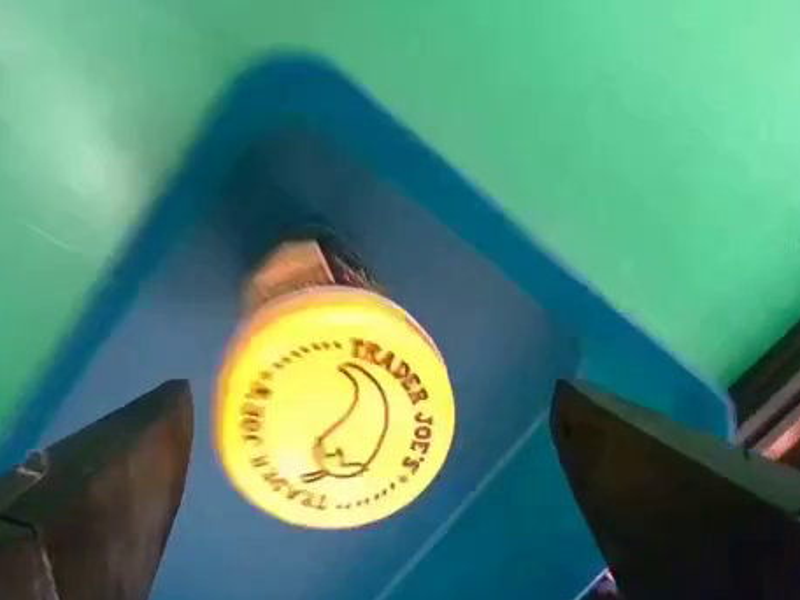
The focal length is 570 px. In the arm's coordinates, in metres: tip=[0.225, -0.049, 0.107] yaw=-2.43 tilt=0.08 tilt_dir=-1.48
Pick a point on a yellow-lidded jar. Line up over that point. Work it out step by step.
Yellow-lidded jar: at (335, 407)
Spot straight below the gripper: (383, 395)
Offset right in the image ~ -0.010 m
Offset up in the image ~ -0.002 m
Image right, in the arm's axes = (cos(yaw), sin(yaw)) = (cos(-2.43), sin(-2.43)) = (-0.757, -0.653)
Image up, in the arm's axes = (-sin(yaw), cos(yaw)) = (0.653, -0.757)
Move = offset right * image right + offset up * image up = -0.010 * (-0.757, -0.653) + (-0.002) * (0.653, -0.757) = (0.006, 0.008) m
New position = tip + move = (0.225, -0.049) + (0.006, 0.008) = (0.231, -0.041) m
Distance to move = sqrt(0.006**2 + 0.008**2) = 0.010 m
Already lined up (within 0.02 m)? 0.010 < 0.02, so yes
